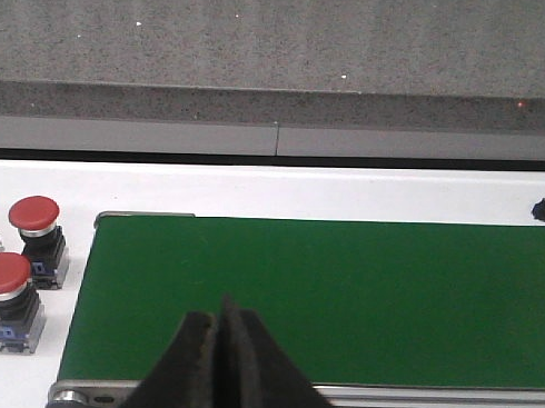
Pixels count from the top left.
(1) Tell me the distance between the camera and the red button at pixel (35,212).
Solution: 43.2 centimeters
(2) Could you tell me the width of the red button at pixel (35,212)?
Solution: 3.8 centimeters
